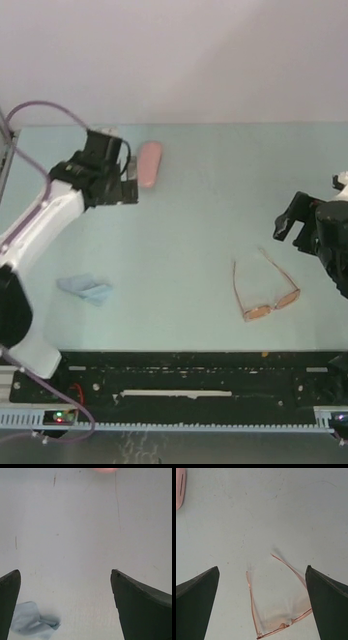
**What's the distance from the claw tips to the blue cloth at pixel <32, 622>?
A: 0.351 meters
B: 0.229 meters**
B

